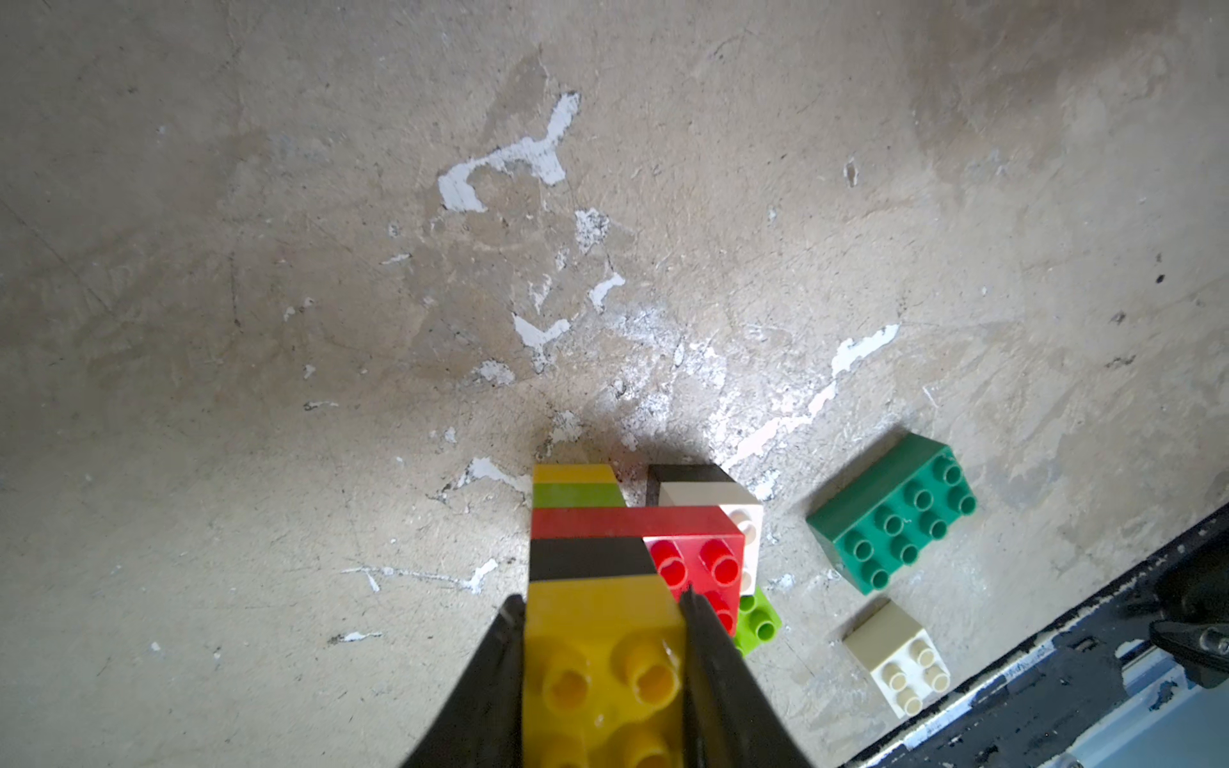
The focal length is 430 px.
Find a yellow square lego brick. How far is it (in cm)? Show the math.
Pixel: (603, 628)
Endpoints: (524, 670), (683, 670)
Size in pixels = 683 − 524 = 159 px
Actual size ≈ 2.9 cm
Depth = focal length × actual size / size in pixels = 430 × 2.9 / 159 = 7.8 cm
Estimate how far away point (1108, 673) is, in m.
0.240
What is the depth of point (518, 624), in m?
0.082
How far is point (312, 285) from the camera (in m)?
0.152
